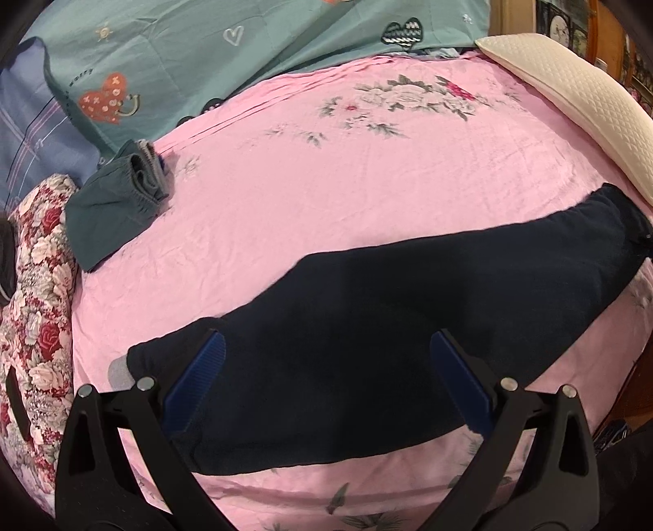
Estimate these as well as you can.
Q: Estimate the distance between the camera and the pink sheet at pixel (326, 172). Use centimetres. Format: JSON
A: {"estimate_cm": 32.0}
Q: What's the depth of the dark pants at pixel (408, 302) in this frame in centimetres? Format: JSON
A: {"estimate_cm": 19.1}
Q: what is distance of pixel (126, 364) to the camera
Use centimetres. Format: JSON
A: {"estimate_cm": 17.6}
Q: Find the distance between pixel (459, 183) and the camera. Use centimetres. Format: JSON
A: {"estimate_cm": 26.9}
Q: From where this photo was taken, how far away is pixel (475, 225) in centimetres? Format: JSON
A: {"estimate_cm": 23.7}
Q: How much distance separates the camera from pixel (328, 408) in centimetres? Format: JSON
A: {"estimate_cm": 16.9}
